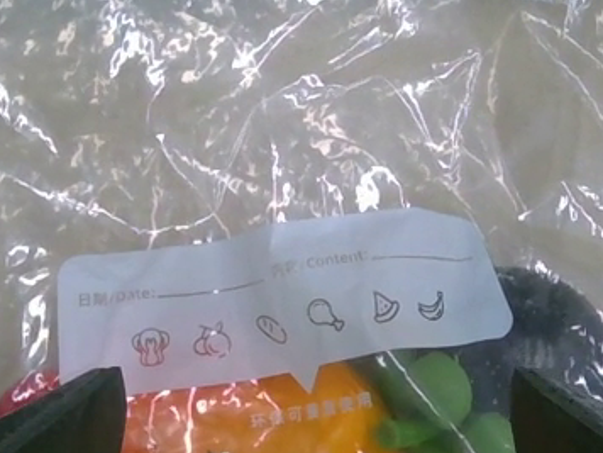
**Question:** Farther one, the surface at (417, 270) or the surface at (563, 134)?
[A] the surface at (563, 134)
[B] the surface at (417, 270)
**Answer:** A

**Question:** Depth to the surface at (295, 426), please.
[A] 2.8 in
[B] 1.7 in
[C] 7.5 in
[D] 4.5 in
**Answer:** C

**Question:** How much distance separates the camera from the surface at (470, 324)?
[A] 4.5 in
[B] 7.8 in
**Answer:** B

